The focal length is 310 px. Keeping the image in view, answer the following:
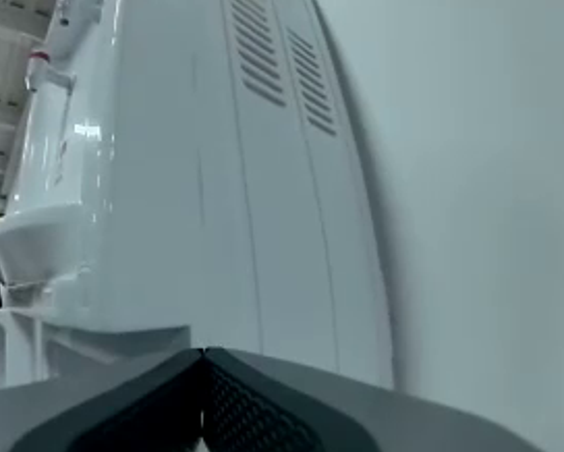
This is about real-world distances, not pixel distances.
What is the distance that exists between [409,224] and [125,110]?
0.873ft

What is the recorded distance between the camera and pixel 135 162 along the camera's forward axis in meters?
0.117

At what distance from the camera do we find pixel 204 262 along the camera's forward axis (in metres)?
0.136

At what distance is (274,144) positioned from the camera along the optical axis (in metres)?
0.204

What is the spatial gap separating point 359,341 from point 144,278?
0.610ft

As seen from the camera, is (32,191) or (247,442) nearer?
(247,442)

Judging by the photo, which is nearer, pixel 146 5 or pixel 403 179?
pixel 146 5

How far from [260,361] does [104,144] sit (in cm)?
10.2

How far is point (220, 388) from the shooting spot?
0.096m

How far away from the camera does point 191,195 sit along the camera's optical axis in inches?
5.43

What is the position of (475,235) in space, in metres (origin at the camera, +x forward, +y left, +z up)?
(0.265, -0.169, -0.010)

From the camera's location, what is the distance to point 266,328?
0.527ft

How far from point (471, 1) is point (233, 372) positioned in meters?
0.388

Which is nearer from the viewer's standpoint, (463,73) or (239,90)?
(239,90)

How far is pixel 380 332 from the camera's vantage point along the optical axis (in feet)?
0.915

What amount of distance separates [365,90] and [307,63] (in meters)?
0.085

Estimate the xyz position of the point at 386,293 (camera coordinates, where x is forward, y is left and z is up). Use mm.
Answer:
(306, -101, -65)

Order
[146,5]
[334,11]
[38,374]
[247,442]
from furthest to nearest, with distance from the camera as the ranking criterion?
[334,11] > [38,374] > [146,5] > [247,442]

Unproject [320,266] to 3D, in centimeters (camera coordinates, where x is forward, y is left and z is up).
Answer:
(21.5, -2.6, -2.7)

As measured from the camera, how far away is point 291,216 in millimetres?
200

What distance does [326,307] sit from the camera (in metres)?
0.211

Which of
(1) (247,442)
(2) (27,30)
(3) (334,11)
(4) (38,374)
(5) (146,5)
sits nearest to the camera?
(1) (247,442)

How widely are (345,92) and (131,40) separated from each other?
275 mm
